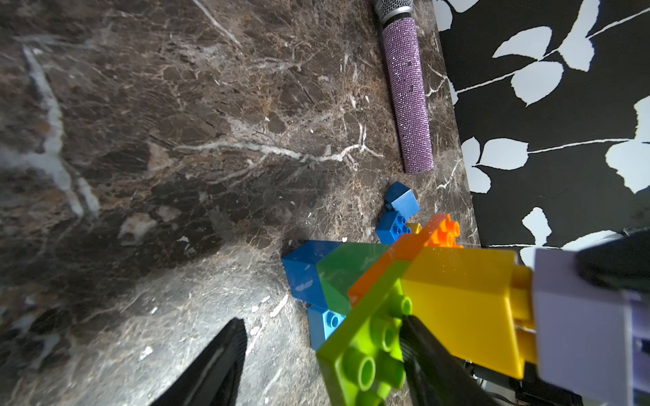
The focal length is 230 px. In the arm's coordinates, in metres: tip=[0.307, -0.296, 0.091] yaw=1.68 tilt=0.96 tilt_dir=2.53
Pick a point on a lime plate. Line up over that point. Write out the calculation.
Lime plate: at (365, 354)
Spot straight below the gripper: (319, 325)
Gap right in the picture ≈ -0.003 m
Gap up in the picture ≈ -0.002 m
Picture right, in the arm's axes = (cos(yaw), sin(yaw)) = (cos(1.68), sin(1.68)) = (-0.109, 0.994)
Picture up, in the arm's axes = (-sin(yaw), cos(yaw)) = (-0.994, -0.109)
Move = gap right × picture right + gap up × picture up = -0.003 × (-0.109, 0.994) + (-0.002) × (-0.994, -0.109) = (0.002, -0.003) m
Target = tip + move = (0.307, -0.296) + (0.002, -0.003) = (0.309, -0.299) m
Distance to move = √(0.002² + (-0.003)²) = 0.004 m
Lined up before moving (within 0.02 m)? 0.004 < 0.02, so yes
